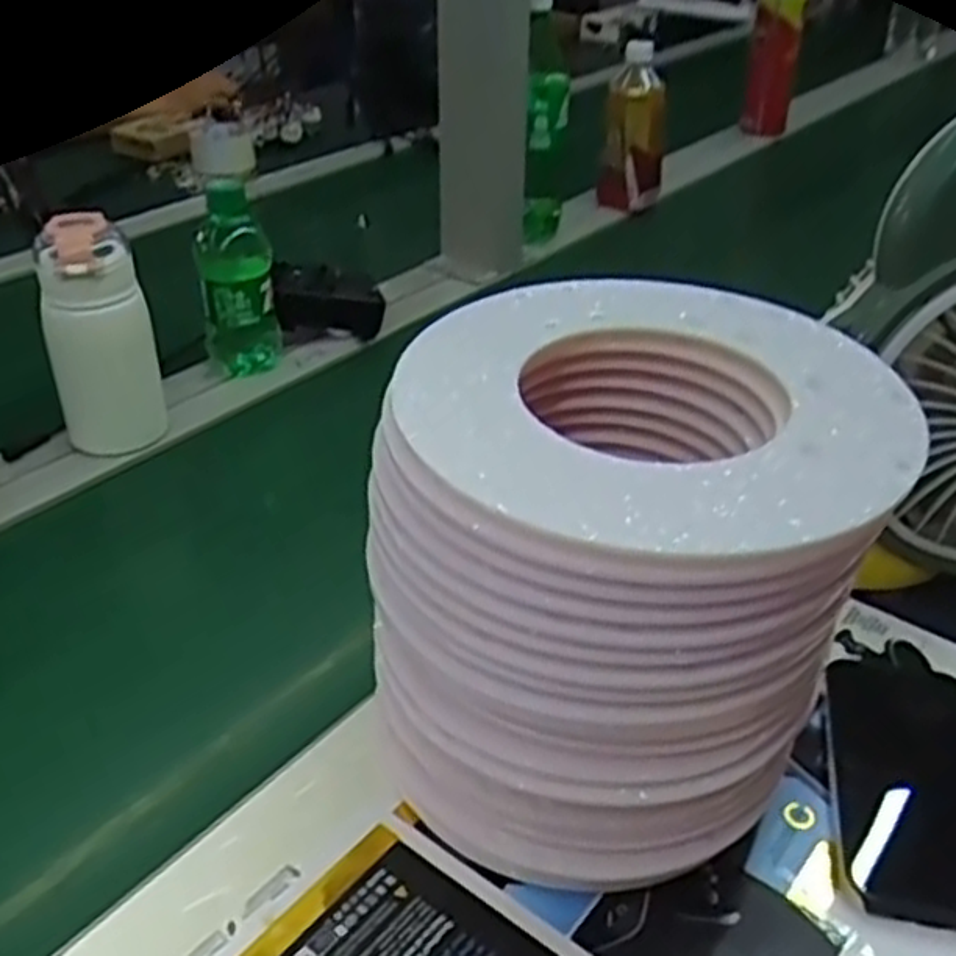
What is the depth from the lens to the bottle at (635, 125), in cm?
126.9
